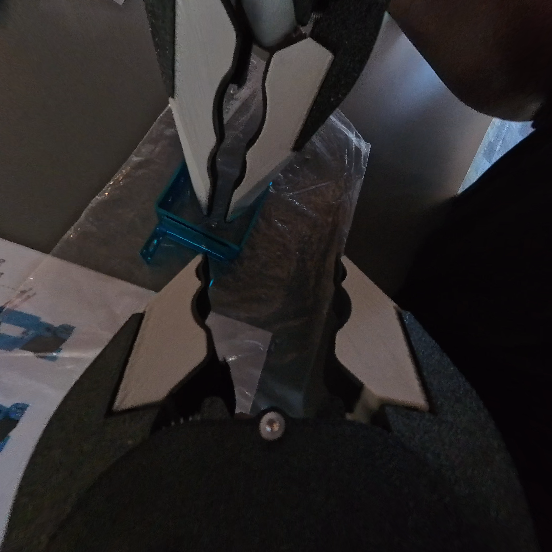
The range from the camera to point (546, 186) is 6.0 inches.
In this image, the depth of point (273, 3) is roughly 4.0 inches.
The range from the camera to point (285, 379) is 6.4 inches.
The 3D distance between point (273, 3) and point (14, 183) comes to 6.6 inches.
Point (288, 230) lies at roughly 7.5 inches from the camera.
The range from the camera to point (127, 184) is 6.1 inches.
